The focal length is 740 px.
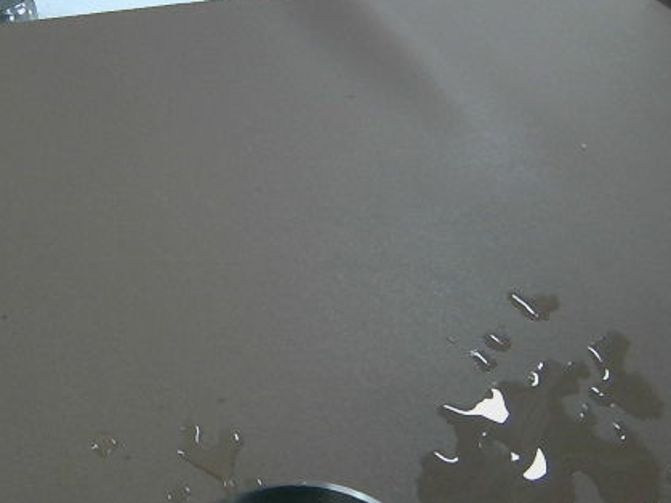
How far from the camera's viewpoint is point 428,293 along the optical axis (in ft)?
1.024

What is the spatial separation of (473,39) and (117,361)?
317 millimetres

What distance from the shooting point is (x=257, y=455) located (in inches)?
9.84

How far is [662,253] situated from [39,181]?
0.287m

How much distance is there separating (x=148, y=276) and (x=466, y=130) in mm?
191

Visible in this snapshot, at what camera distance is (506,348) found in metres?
0.295

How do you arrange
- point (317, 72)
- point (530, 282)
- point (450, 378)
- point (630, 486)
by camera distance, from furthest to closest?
point (317, 72)
point (530, 282)
point (450, 378)
point (630, 486)

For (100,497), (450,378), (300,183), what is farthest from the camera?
(300,183)

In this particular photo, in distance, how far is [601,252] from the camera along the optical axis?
13.40 inches

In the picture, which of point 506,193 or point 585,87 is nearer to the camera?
point 506,193

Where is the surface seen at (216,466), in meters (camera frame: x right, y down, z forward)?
(-0.039, 0.071, 0.246)

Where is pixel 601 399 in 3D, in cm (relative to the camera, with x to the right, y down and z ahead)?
(9.8, 5.5, 28.1)

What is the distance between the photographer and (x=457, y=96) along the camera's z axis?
426 mm

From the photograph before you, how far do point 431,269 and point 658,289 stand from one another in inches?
3.83

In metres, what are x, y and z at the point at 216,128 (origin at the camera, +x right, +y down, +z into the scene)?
(-0.062, -0.064, 0.385)

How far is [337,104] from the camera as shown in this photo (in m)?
0.410

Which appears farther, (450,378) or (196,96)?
(196,96)

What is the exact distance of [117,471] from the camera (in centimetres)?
24.1

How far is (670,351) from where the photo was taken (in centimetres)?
30.1

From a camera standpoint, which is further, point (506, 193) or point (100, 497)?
point (506, 193)

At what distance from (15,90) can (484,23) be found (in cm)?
29.6

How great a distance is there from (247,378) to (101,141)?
0.539ft

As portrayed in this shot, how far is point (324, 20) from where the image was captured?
477mm
